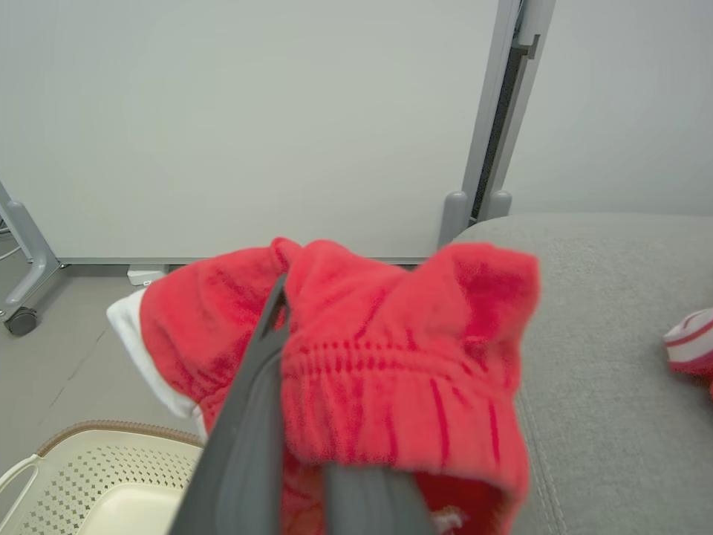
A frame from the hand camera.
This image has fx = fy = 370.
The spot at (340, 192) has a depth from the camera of 70.5 centimetres.
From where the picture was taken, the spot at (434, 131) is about 63.5 centimetres away.
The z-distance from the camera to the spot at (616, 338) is 29.3 centimetres.
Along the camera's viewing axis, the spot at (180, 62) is 54.5 centimetres out.
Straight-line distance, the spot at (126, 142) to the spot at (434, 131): 55.8 centimetres.
